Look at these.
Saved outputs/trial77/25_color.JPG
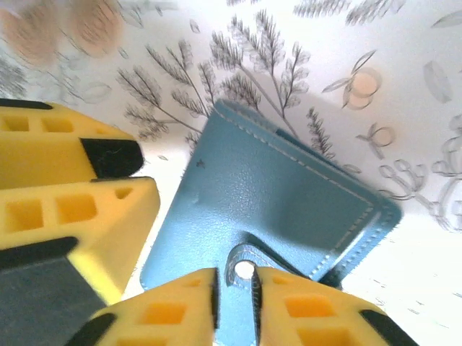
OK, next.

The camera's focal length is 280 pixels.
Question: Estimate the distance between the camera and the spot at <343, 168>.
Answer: about 4.3 inches

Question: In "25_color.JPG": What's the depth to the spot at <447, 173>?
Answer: about 3.9 inches

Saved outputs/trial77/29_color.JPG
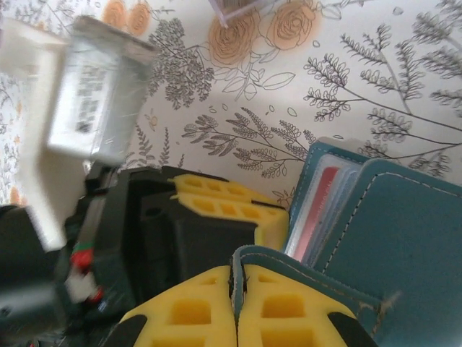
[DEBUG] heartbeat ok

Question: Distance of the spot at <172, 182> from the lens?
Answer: about 5.4 inches

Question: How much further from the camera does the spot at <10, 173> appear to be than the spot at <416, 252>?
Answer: about 13.2 inches

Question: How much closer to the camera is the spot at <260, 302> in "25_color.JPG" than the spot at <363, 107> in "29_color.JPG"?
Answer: 2.4 inches

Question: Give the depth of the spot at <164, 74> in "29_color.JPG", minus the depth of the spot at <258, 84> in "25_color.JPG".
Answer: 4.2 inches

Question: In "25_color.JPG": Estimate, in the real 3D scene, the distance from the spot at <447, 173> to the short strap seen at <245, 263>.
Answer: about 3.2 inches

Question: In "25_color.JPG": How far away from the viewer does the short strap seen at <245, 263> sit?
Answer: about 4.4 inches

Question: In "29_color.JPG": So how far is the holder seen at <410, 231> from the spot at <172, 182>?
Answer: about 4.0 inches

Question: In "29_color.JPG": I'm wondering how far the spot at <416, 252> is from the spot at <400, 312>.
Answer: about 1.0 inches

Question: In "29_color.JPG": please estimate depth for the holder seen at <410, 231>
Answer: about 4.0 inches

